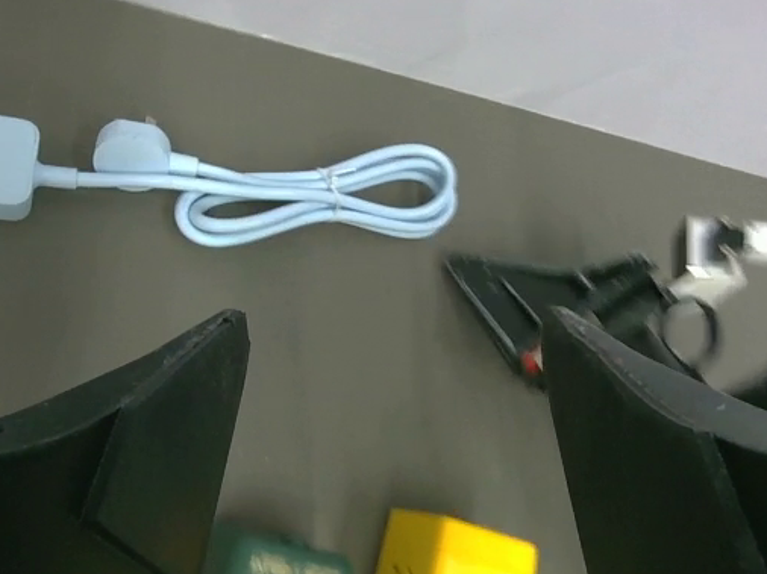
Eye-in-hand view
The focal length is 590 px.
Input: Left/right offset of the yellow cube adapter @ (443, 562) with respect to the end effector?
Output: 0.025 m right to line up with the yellow cube adapter @ (443, 562).
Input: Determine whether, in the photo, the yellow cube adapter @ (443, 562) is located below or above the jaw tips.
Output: The yellow cube adapter @ (443, 562) appears below the jaw tips in the photo.
